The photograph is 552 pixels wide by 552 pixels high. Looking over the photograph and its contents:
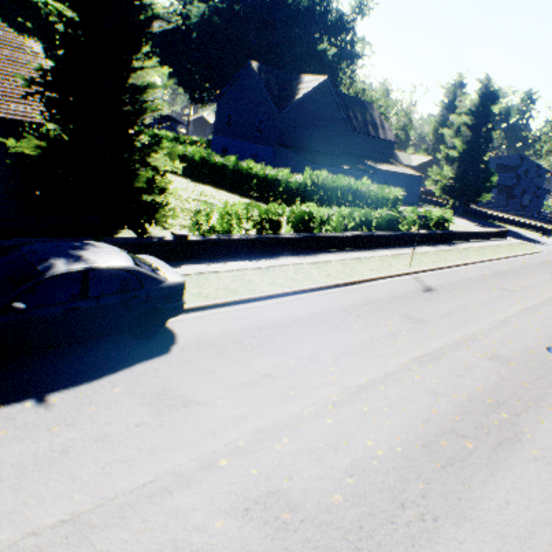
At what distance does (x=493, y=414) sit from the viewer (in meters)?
8.51

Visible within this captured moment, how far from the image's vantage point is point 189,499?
5.76 metres

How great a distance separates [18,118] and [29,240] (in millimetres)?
4664

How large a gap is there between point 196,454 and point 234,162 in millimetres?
28870

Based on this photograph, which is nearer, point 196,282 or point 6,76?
point 196,282

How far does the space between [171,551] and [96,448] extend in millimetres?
1924

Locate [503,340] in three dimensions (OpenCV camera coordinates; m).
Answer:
(6.75, 1.89, 12.41)

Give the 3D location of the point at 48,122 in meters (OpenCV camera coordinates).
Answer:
(-6.30, -4.37, 12.89)

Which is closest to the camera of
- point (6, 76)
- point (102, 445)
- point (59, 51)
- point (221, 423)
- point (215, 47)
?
point (102, 445)

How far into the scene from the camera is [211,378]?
27.5ft

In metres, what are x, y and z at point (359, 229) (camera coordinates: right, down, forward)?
(4.58, -2.55, 23.06)

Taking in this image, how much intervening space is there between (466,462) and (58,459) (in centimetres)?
592

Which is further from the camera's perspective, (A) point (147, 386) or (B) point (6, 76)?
(B) point (6, 76)

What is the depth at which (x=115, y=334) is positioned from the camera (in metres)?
9.03

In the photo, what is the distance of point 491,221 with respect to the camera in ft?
158

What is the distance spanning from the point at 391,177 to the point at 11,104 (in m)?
39.3

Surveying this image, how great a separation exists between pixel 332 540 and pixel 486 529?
218cm

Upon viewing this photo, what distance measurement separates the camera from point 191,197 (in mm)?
26612

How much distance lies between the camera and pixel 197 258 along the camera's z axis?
15.0 meters

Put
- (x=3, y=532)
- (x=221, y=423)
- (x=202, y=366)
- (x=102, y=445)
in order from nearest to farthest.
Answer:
(x=3, y=532) → (x=102, y=445) → (x=221, y=423) → (x=202, y=366)

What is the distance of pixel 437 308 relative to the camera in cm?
1424

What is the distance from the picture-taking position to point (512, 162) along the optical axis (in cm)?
7248

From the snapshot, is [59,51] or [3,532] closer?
[3,532]
